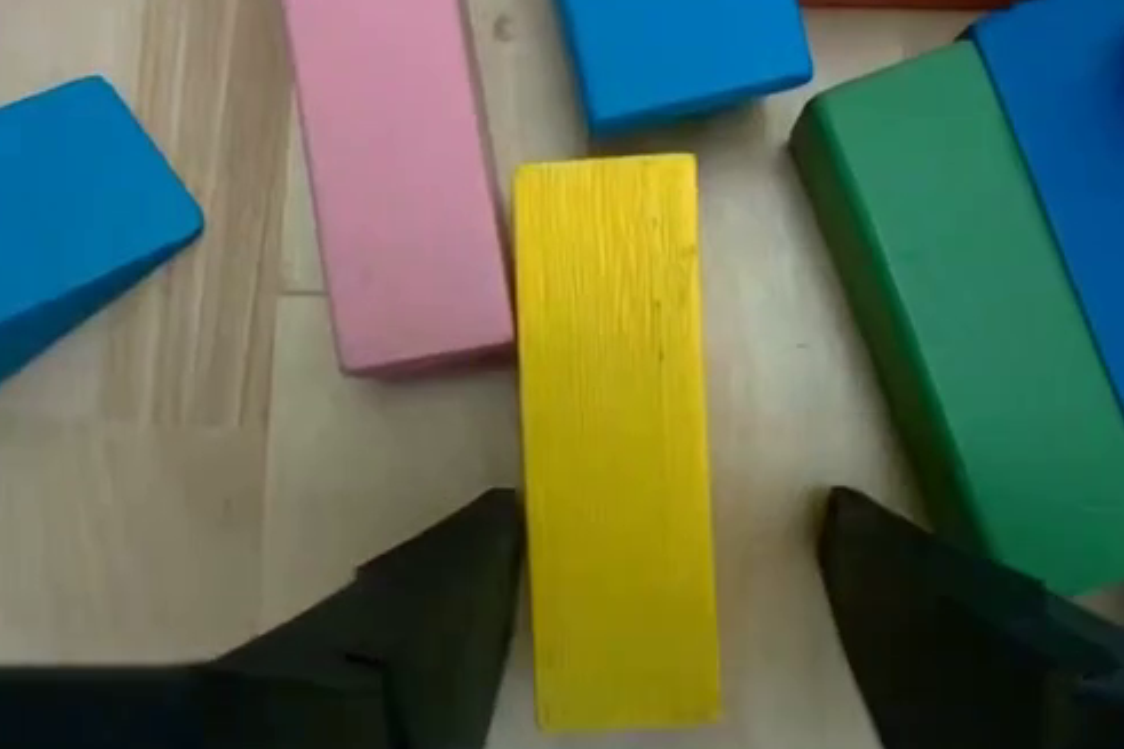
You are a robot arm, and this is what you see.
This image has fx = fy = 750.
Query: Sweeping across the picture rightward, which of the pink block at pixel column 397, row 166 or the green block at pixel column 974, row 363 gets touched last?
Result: the green block
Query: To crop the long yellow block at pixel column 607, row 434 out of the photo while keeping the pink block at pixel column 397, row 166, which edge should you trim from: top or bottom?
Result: bottom
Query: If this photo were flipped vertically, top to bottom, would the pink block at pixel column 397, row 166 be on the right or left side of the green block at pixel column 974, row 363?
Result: left
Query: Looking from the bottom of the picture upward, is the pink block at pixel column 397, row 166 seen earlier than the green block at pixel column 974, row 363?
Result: no
